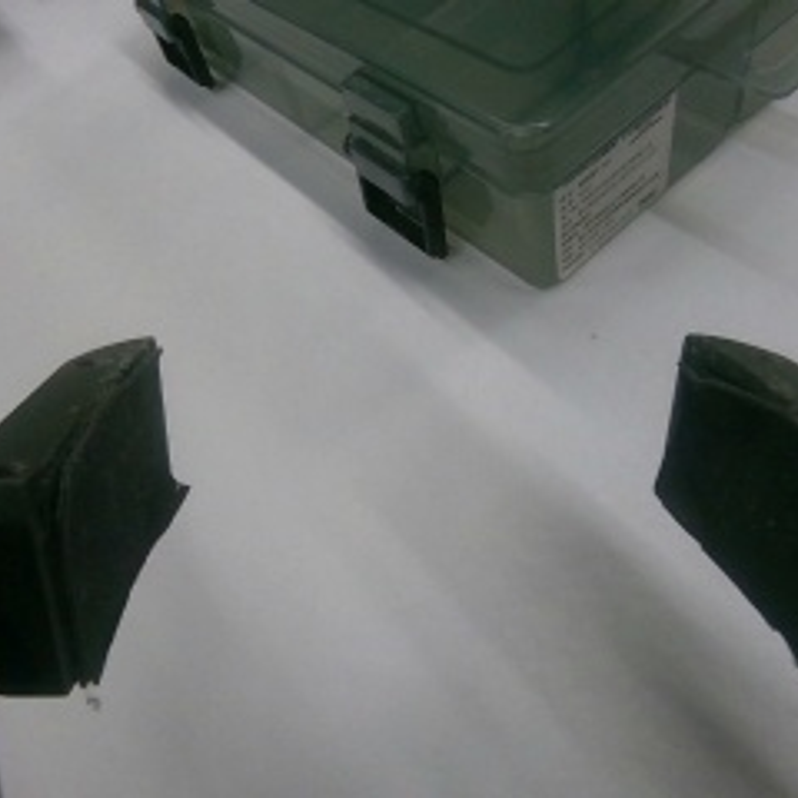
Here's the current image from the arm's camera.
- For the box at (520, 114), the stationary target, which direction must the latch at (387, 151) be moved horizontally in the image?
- Right.
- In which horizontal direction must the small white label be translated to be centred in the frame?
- Left.
